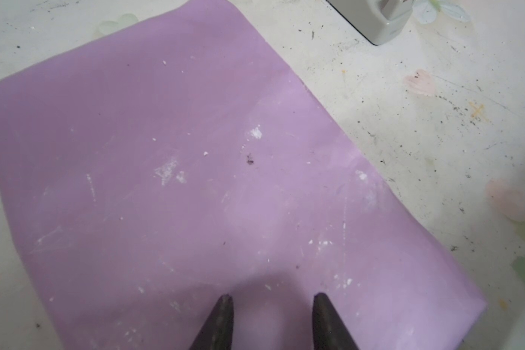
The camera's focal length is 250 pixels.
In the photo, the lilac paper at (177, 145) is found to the left of the gripper.
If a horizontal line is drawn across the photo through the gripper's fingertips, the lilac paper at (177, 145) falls above it.
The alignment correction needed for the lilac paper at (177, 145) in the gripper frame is 0.042 m left and 0.045 m up.
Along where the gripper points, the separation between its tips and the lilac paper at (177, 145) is 0.045 m.
